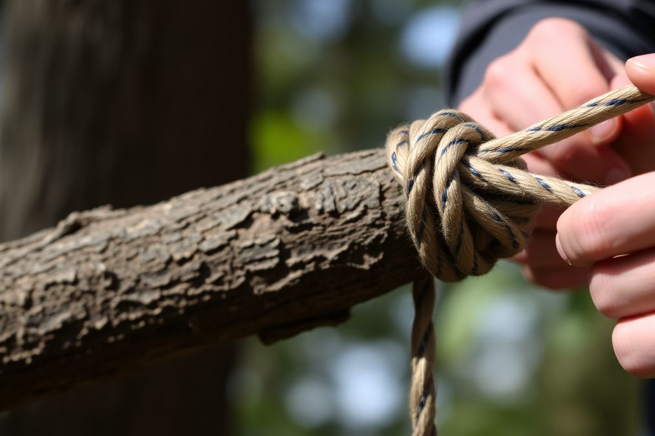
Could you estimate how far the knot located at (468, 193) is from the camera?
(A) 0.533 metres
(B) 0.267 metres
B
Which has the lower depth value, pixel (352, 207) or pixel (652, 15)?
(A) pixel (352, 207)
(B) pixel (652, 15)
A
Can you tell how far pixel (9, 306) is from the camera?
(A) 0.309 metres
(B) 0.508 metres
A
Using depth, how far is pixel (9, 306) from the knot located at (468, 193)?
(A) 0.096 metres
(B) 0.145 metres
B
Please report the distance between the lens and pixel (273, 277).
(A) 0.290 metres
(B) 0.607 metres
(C) 0.139 metres
(D) 1.270 metres
A
